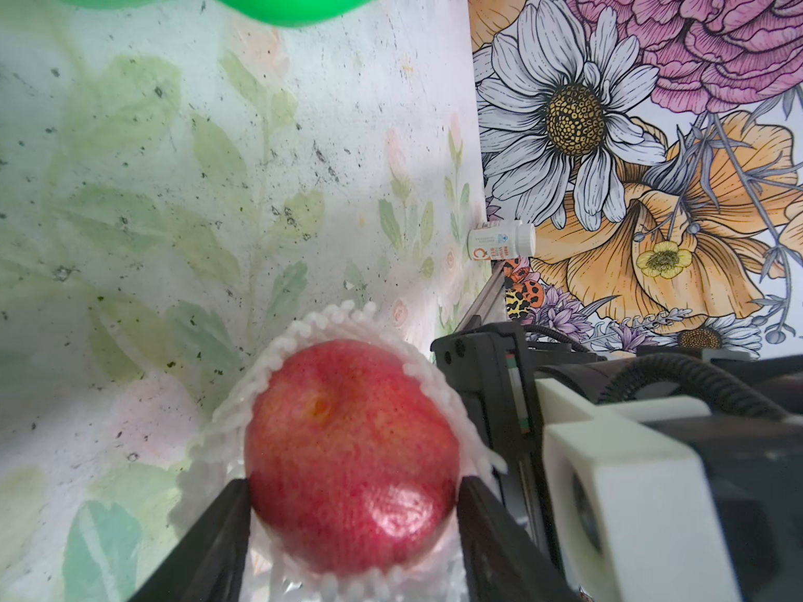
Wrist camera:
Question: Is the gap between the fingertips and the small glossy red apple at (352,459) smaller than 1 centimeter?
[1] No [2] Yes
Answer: [1]

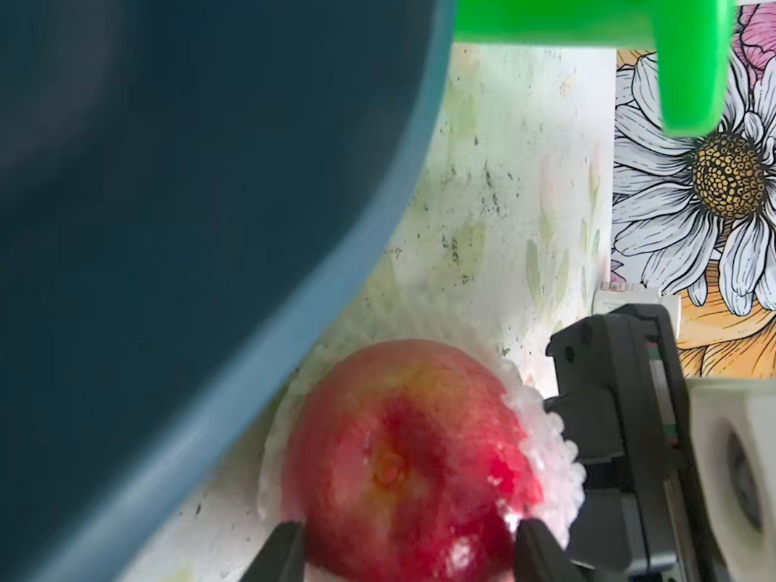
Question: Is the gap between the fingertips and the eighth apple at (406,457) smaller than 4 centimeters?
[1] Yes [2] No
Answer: [1]

